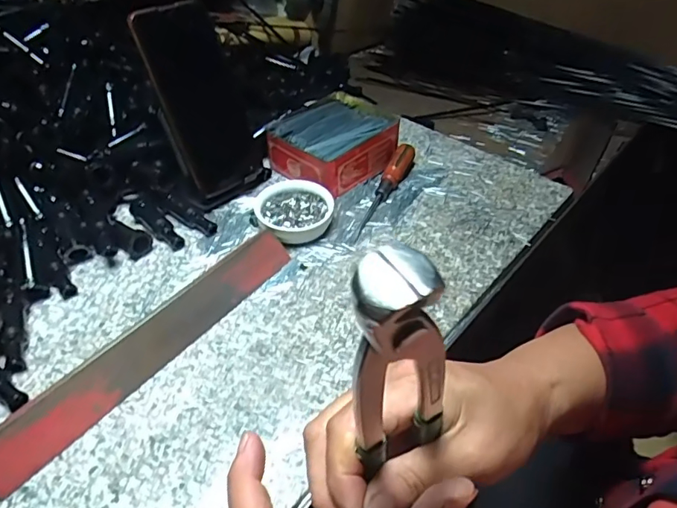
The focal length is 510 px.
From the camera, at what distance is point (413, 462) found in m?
0.221

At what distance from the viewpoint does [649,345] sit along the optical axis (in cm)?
30.1

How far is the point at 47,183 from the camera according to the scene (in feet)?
1.637

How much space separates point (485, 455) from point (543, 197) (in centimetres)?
38.6

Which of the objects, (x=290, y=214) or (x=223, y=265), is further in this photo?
(x=290, y=214)

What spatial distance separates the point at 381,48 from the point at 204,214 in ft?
1.817

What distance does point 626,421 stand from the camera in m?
0.300

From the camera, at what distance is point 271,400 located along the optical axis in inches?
14.42

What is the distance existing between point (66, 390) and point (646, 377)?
14.57 inches

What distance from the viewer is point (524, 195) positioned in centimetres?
54.3

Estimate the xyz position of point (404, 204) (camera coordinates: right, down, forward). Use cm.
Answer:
(6.9, -5.2, 53.2)

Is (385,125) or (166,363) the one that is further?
(385,125)

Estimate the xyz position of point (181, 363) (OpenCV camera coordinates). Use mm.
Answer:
(-118, 83, 391)

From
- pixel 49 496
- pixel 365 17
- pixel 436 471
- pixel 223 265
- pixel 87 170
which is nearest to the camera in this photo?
pixel 436 471

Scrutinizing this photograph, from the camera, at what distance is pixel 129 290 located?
1.469 ft

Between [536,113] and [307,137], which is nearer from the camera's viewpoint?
[307,137]

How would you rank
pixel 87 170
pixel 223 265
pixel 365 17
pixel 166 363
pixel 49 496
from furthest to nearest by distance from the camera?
pixel 365 17 > pixel 87 170 > pixel 223 265 > pixel 166 363 > pixel 49 496

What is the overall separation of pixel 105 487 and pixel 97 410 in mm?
53

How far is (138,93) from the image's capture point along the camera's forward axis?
58.3cm

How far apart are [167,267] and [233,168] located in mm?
126

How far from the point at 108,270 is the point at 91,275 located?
0.54 inches

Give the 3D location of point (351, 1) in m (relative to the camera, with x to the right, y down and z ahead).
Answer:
(0.023, -0.427, 0.863)

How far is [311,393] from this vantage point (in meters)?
0.370
